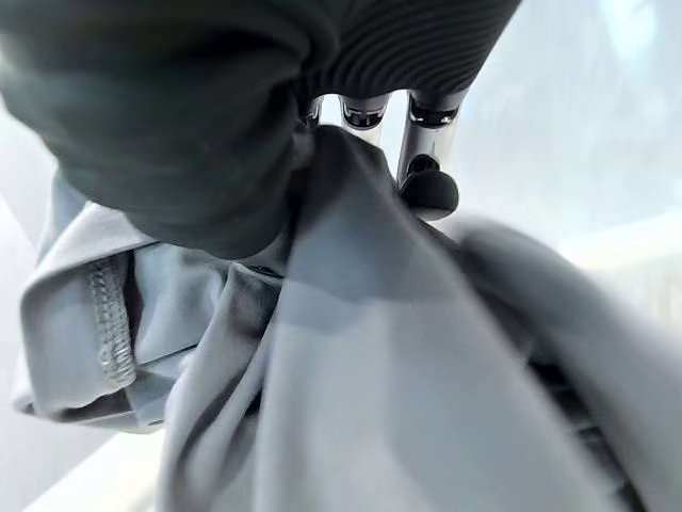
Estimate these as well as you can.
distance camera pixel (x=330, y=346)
83 mm.
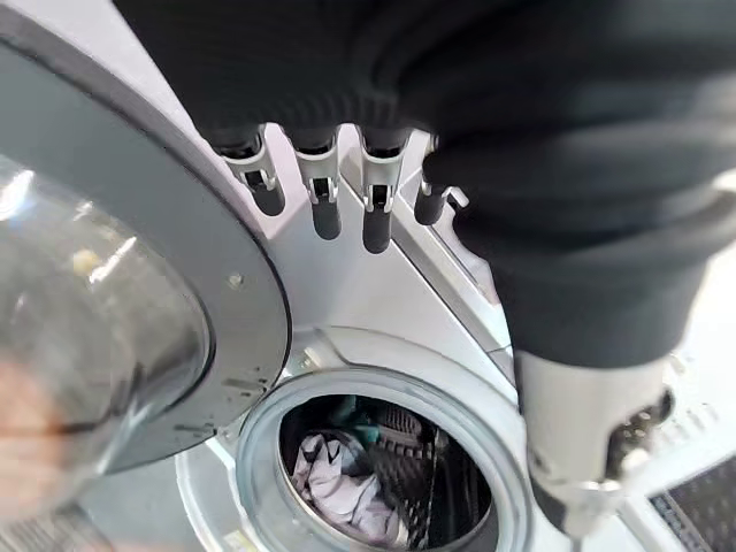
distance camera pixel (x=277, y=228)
349 mm.
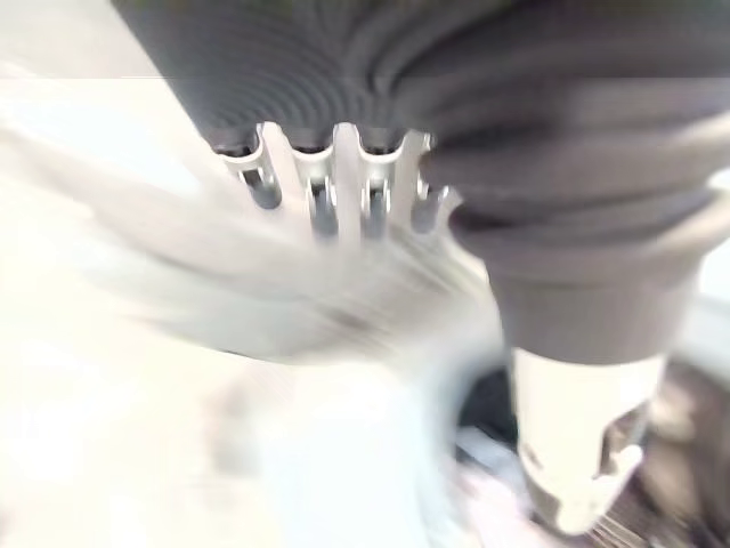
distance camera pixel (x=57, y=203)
129 mm.
